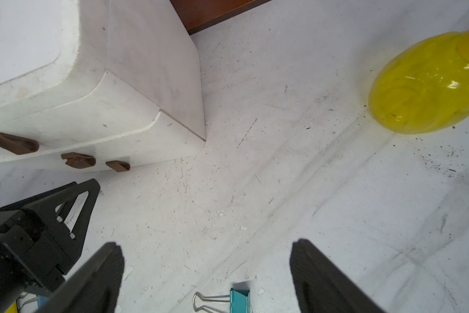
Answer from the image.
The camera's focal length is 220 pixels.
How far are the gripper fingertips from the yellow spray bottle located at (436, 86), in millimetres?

Looks like 260 mm.

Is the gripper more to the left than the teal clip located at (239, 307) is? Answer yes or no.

Yes.

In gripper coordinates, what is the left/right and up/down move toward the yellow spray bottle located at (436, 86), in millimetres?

You'd move 218 mm to the right and 29 mm up.

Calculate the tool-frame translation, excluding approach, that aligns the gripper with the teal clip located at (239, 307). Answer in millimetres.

The sideways and vertical offset from the gripper's axis to the teal clip located at (239, 307) is 44 mm to the right and 227 mm down.

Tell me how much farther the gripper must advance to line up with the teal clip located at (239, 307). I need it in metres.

0.092 m more.

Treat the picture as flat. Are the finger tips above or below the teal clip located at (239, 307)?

In the picture, the finger tips are above the teal clip located at (239, 307).

